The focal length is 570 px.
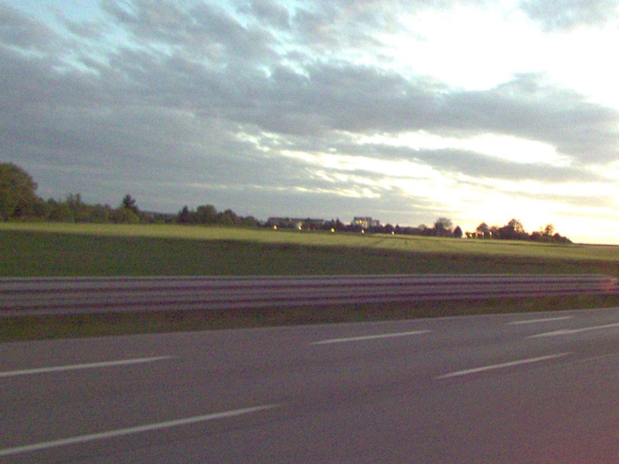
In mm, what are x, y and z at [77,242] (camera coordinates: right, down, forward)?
(-16341, 750, 43040)

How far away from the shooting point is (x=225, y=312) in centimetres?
1620

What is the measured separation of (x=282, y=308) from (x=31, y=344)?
278 inches

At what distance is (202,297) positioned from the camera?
13744 mm

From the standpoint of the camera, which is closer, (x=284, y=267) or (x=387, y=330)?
(x=387, y=330)

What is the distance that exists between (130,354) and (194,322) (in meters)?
4.31

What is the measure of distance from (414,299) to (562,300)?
6686 millimetres

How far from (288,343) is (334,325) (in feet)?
10.5

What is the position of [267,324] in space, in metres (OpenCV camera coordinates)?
(-0.99, 2.18, 14.08)

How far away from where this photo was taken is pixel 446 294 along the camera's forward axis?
1696cm

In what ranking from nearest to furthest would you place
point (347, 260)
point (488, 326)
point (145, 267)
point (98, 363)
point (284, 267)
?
1. point (98, 363)
2. point (488, 326)
3. point (145, 267)
4. point (284, 267)
5. point (347, 260)

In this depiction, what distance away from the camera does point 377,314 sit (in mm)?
16729

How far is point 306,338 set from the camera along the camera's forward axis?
11.1 m

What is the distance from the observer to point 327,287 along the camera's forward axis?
598 inches

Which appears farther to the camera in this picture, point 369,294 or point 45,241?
point 45,241

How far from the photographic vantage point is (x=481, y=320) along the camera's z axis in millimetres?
14295

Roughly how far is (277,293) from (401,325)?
333 centimetres

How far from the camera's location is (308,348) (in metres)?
9.88

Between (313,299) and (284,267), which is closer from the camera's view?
(313,299)

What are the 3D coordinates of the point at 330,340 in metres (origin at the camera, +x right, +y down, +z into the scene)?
(0.43, 2.00, 10.89)

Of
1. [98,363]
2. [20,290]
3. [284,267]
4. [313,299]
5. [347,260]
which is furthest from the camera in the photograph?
[347,260]

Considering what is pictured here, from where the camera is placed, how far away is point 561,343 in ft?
33.4

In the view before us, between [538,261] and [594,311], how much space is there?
68.5 ft
